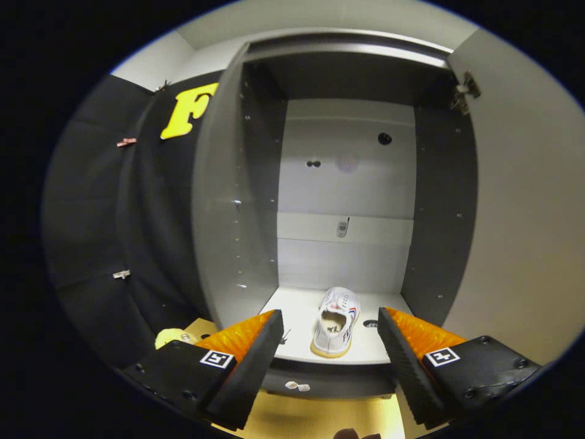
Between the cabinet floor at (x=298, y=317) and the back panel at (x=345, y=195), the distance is 13.0 inches.
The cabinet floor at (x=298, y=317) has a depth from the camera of 14.3 inches.
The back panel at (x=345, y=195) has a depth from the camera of 17.9 inches.
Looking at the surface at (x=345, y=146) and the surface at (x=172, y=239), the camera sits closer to the surface at (x=345, y=146).
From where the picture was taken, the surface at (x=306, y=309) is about 15.6 inches away.
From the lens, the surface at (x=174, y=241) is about 25.8 inches away.
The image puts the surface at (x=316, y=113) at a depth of 17.3 inches.
